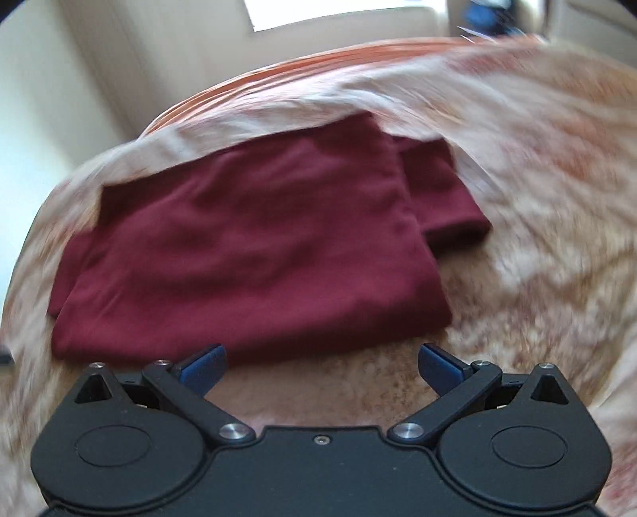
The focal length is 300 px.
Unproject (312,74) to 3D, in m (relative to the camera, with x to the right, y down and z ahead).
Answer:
(-0.038, -0.729, 0.906)

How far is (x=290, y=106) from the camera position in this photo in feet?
1.38

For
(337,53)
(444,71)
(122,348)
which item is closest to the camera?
(122,348)

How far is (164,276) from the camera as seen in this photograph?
0.26 meters

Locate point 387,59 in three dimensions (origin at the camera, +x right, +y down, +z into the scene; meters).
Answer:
(0.243, -0.813, 0.889)

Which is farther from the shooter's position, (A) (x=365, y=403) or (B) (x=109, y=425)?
(A) (x=365, y=403)

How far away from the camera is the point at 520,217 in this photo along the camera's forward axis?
0.24m

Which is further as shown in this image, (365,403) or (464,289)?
(464,289)

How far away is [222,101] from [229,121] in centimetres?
69.0

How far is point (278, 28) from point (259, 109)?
210.4 centimetres

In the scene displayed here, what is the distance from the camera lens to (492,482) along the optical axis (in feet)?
0.12

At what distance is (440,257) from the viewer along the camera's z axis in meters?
0.23

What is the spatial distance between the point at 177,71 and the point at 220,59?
0.36 meters

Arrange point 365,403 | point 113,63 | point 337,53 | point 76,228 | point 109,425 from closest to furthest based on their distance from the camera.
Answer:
point 109,425, point 365,403, point 76,228, point 337,53, point 113,63

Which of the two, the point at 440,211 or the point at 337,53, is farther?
the point at 337,53

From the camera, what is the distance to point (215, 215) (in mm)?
291

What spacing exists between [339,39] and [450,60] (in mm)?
2012

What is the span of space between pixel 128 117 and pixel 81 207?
2.24m

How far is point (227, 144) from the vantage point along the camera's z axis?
1.270 ft

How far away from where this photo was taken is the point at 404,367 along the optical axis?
186mm

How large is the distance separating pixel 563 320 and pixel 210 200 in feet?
1.18

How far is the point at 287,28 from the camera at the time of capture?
5.669 ft

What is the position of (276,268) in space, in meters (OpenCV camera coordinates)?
(-0.039, -0.005, 0.244)
